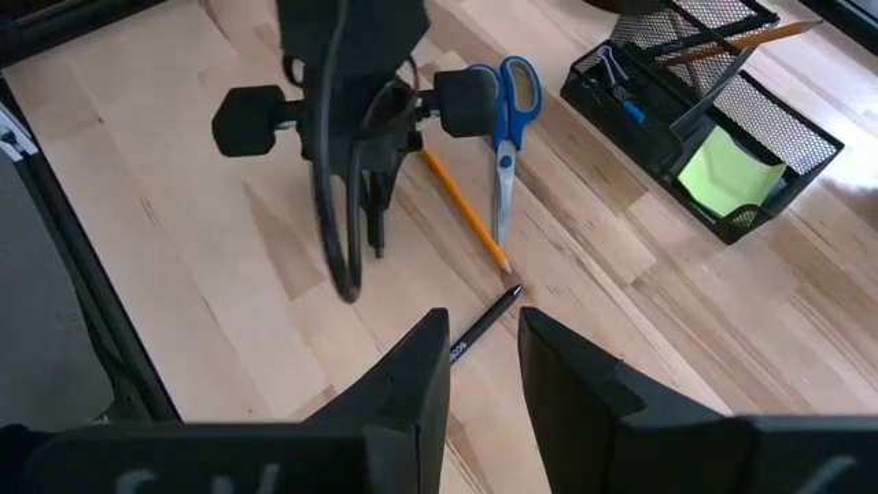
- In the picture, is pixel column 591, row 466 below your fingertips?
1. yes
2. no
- 1.
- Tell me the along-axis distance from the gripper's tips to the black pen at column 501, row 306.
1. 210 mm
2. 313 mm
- 1.
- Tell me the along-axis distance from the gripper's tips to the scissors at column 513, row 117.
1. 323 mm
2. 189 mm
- 1.
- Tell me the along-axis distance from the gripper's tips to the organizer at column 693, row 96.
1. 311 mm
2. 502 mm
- 1.
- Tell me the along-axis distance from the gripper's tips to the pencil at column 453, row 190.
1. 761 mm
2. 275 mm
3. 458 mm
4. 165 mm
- 2.
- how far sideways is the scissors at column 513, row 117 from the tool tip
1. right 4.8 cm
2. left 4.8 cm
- 1.
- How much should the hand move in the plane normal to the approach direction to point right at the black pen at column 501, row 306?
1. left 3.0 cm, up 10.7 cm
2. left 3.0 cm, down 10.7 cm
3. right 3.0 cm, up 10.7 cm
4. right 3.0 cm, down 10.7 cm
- 4.
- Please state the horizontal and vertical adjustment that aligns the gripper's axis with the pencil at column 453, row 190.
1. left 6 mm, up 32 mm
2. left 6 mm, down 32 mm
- 2.
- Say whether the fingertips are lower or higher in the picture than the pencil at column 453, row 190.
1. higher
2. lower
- 2.
